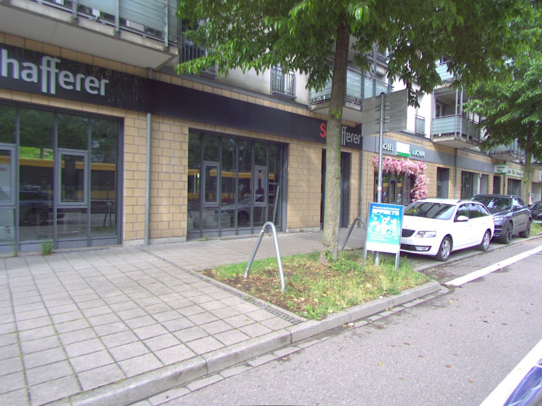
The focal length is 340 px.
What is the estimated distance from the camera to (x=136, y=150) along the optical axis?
810 cm

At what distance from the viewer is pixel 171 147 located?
8657mm

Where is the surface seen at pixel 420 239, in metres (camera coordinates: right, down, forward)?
(3.56, 0.83, 7.99)

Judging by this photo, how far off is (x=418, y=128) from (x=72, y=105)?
50.9 ft

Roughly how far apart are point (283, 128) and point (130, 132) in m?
4.73

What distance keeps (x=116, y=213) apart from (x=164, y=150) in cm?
193

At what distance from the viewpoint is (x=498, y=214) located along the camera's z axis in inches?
443

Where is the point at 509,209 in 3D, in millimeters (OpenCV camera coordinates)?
(8291, 234, 11590)

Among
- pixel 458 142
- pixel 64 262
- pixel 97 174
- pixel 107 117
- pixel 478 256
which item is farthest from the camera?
pixel 458 142

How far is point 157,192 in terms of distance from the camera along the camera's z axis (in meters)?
8.48

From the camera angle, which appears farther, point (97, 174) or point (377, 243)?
point (97, 174)

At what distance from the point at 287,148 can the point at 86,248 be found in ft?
22.0

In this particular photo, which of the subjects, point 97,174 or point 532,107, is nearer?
point 97,174

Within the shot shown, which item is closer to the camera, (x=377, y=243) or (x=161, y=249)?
(x=377, y=243)

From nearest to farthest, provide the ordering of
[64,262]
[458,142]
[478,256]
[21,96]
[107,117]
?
1. [64,262]
2. [21,96]
3. [107,117]
4. [478,256]
5. [458,142]

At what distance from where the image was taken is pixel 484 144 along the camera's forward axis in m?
19.7

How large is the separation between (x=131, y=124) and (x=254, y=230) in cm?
486

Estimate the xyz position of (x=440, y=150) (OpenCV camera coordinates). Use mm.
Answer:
(9299, -2771, 18349)

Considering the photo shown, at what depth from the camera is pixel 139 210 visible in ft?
27.0

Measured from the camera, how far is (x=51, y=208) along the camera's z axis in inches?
295

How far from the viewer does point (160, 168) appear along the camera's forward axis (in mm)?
8515

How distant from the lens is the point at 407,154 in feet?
52.6

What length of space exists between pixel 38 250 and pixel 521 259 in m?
11.3
